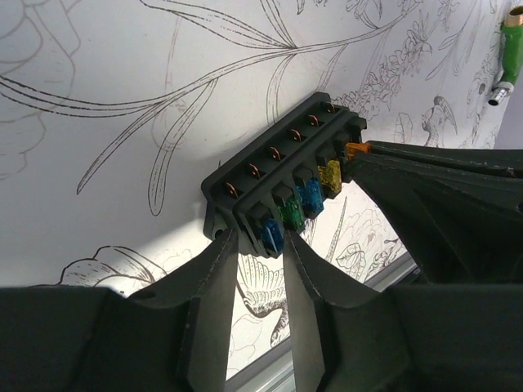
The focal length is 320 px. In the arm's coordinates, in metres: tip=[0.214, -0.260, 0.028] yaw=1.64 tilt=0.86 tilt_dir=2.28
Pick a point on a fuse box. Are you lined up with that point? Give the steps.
Fuse box: at (274, 185)
Where the gripper would land if lowered vertically: (248, 235)
Offset right in the picture ~ 0.016 m
Offset up in the picture ~ 0.021 m
Picture right, in the arm's axes = (cos(yaw), sin(yaw)) = (cos(1.64), sin(1.64)) = (-0.069, 0.998)
Picture up, in the arm's axes = (-sin(yaw), cos(yaw)) = (-0.998, -0.069)
Move = offset right * picture right + offset up * picture up = 0.016 * (-0.069, 0.998) + 0.021 * (-0.998, -0.069) = (-0.022, 0.015) m
Target = tip + move = (0.214, -0.260) + (-0.022, 0.015) = (0.192, -0.245) m
Length of the move = sqrt((-0.022)**2 + 0.015**2) = 0.027 m
Lined up (within 0.02 m)? 0.027 >= 0.02, so no
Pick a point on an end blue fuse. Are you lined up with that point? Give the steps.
End blue fuse: at (271, 233)
Where the gripper would land if lowered vertically: (248, 235)
Offset right in the picture ~ 0.007 m
Offset up in the picture ~ 0.003 m
Picture right, in the arm's axes = (cos(yaw), sin(yaw)) = (cos(1.64), sin(1.64)) = (-0.069, 0.998)
Picture up, in the arm's axes = (-sin(yaw), cos(yaw)) = (-0.998, -0.069)
Move = offset right * picture right + offset up * picture up = 0.007 * (-0.069, 0.998) + 0.003 * (-0.998, -0.069) = (-0.003, 0.007) m
Target = tip + move = (0.214, -0.260) + (-0.003, 0.007) = (0.211, -0.253) m
Length of the move = sqrt((-0.003)**2 + 0.007**2) = 0.008 m
Lined up (within 0.02 m)? 0.008 < 0.02, so yes
